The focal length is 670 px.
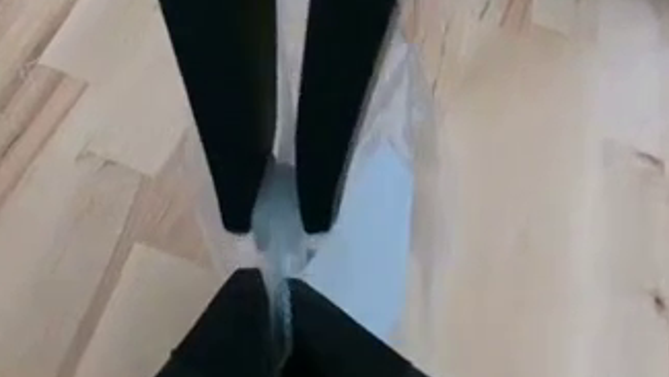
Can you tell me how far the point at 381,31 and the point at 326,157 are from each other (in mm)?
19

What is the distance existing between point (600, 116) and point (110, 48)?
29.4 centimetres

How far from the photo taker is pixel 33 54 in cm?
33.1

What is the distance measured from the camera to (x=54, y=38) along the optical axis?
13.39 inches

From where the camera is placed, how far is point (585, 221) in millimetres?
390

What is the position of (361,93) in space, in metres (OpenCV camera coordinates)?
(0.003, -0.013, 0.092)

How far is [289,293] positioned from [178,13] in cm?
4.2

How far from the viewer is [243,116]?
0.096 meters

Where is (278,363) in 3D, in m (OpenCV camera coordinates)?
(-0.008, 0.023, 0.090)

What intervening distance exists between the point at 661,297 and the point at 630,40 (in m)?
0.187

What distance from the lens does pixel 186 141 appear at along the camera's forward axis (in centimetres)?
33.4

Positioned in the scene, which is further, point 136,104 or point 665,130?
point 665,130

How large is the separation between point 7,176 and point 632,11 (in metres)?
0.427

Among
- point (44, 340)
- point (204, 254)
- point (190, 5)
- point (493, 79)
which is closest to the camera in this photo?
point (190, 5)

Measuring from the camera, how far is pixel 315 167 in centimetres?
9.6

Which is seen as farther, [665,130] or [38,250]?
[665,130]

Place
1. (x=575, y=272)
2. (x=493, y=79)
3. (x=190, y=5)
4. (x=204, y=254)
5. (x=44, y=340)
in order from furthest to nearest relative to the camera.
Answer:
(x=493, y=79)
(x=575, y=272)
(x=204, y=254)
(x=44, y=340)
(x=190, y=5)

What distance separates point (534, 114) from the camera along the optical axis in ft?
1.379

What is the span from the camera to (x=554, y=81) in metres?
0.440

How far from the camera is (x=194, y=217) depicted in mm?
315

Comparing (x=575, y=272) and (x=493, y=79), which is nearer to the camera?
(x=575, y=272)

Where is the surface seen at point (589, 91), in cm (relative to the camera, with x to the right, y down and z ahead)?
(15.4, -6.0, 44.4)

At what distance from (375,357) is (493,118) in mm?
347
